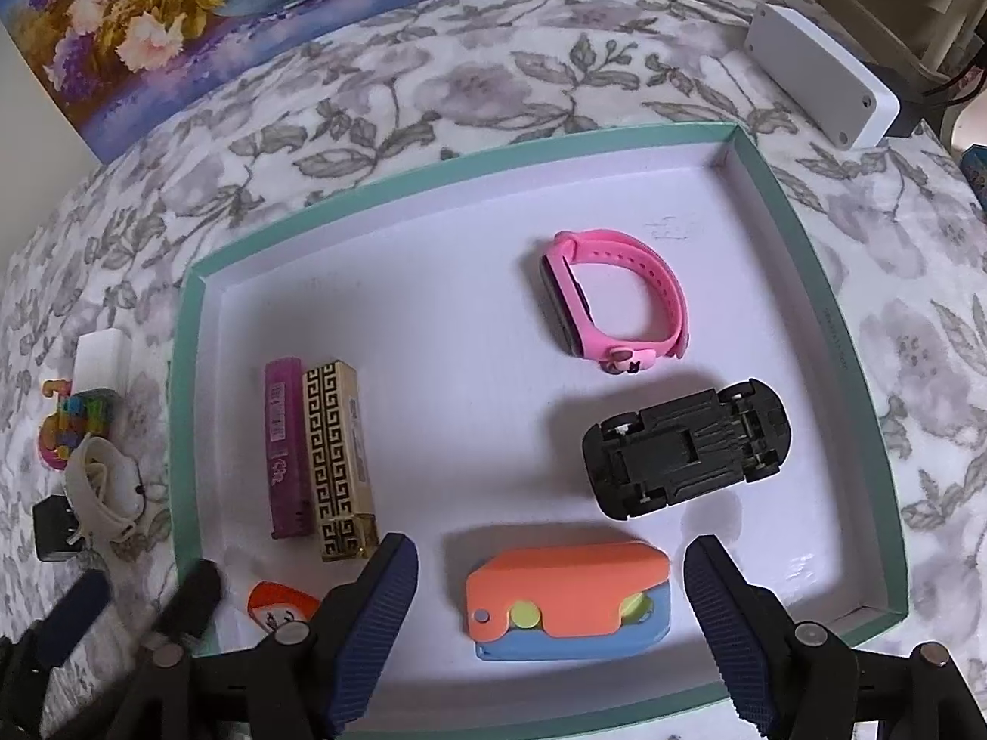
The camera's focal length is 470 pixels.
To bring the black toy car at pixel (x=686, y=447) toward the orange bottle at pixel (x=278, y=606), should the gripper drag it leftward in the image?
Yes.
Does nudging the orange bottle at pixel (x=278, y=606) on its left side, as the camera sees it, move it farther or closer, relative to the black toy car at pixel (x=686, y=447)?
Closer.
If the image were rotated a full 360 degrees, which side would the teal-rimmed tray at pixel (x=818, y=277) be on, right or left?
Right.
